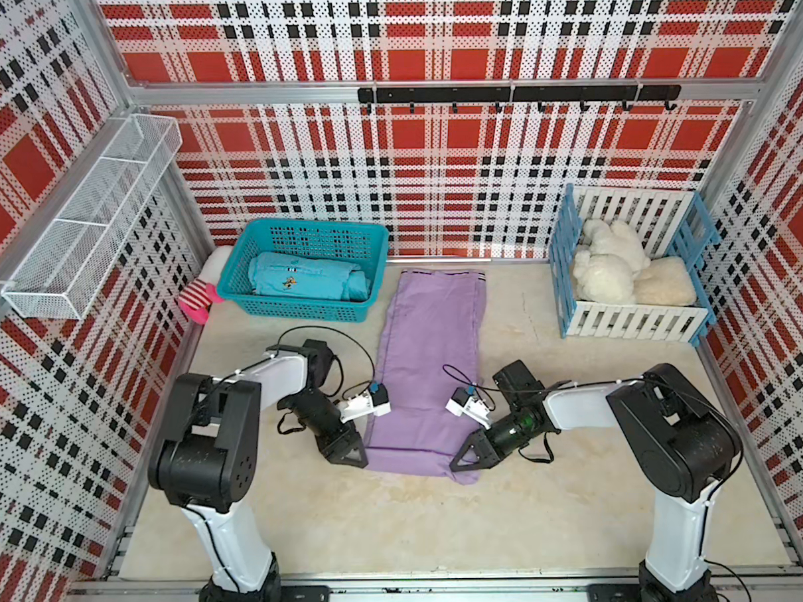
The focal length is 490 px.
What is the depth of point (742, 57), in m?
0.886
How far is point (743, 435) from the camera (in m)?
0.988
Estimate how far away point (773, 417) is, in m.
0.929
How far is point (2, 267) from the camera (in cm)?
63.4
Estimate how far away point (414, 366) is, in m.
1.028
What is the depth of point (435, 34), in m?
0.853
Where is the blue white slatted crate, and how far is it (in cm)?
(625, 261), 104.0 cm
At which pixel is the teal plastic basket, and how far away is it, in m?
(274, 272), 1.102 m
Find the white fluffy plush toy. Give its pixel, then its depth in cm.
(605, 272), 98.1 cm
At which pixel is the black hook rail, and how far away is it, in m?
(628, 95), 0.902 m
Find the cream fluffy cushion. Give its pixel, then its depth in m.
(666, 283), 1.068 m
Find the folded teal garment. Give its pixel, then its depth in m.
(269, 274), 1.106 m
